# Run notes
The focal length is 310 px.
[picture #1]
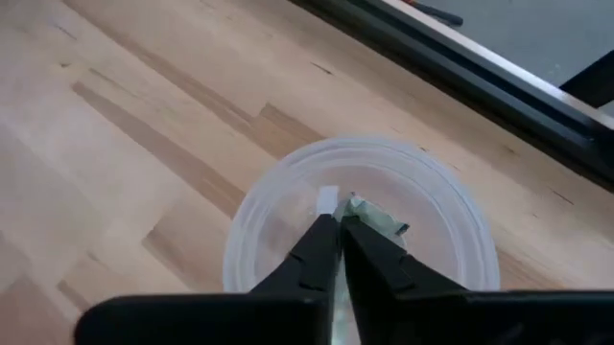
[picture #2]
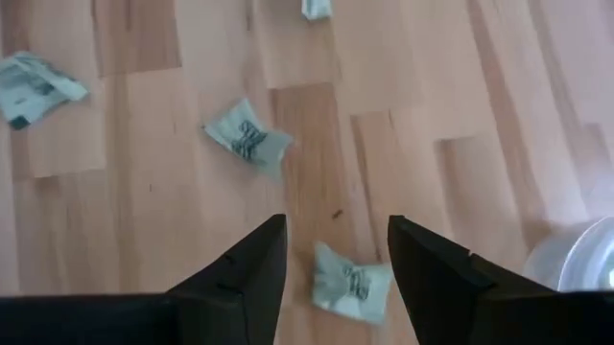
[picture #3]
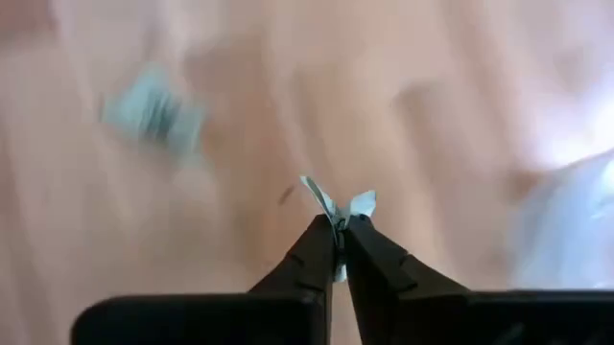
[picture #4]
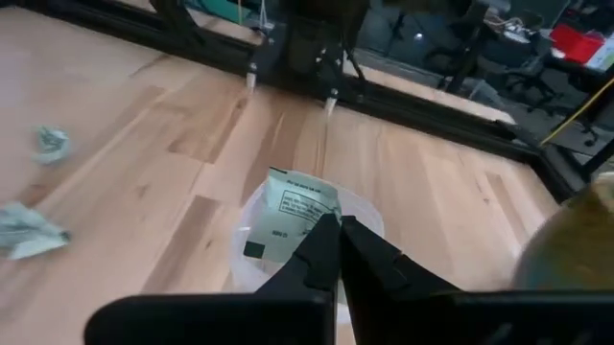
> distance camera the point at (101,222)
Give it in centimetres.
20.4 cm
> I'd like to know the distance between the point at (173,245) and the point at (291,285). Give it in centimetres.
17.2 cm
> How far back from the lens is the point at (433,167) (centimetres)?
37.4 cm
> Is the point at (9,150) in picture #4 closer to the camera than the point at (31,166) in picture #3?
no
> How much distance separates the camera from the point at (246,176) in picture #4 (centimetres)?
27.4 cm
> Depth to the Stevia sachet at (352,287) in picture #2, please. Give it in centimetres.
16.5 cm
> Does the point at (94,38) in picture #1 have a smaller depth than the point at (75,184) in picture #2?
no
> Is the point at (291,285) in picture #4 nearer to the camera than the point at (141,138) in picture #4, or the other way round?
the point at (291,285) in picture #4
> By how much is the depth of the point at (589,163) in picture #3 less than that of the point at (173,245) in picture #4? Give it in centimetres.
3.7 cm
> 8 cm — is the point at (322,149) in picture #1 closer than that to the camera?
no
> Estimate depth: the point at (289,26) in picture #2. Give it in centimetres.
18.2 cm
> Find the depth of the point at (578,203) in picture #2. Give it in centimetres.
18.7 cm
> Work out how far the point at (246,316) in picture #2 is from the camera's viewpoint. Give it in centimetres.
6.2 cm
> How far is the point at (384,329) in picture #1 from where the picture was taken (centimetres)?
6.5 cm
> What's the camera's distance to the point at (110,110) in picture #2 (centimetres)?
16.4 cm
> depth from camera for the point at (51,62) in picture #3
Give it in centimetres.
13.3 cm
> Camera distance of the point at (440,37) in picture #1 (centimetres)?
18.8 cm
